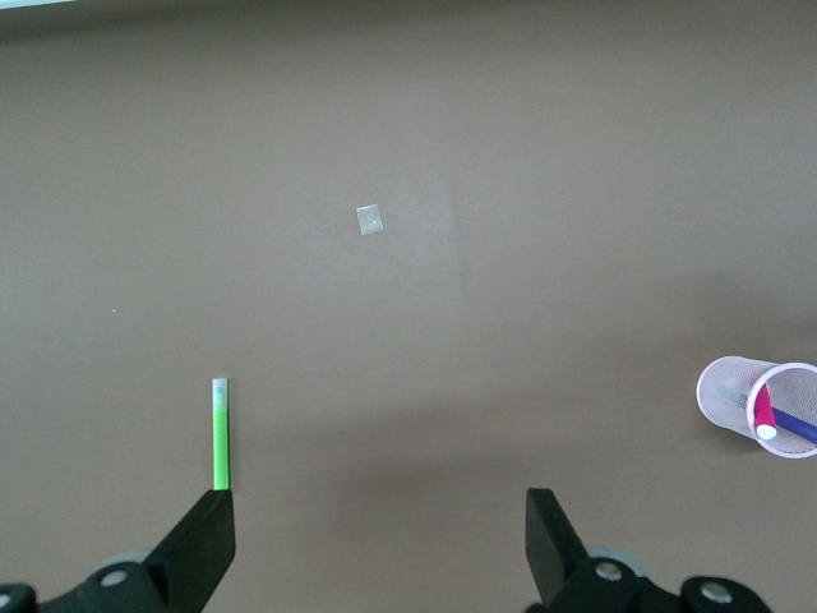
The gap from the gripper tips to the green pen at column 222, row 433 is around 17.5 inches.
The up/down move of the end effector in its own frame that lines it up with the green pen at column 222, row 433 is 4.2 inches down.
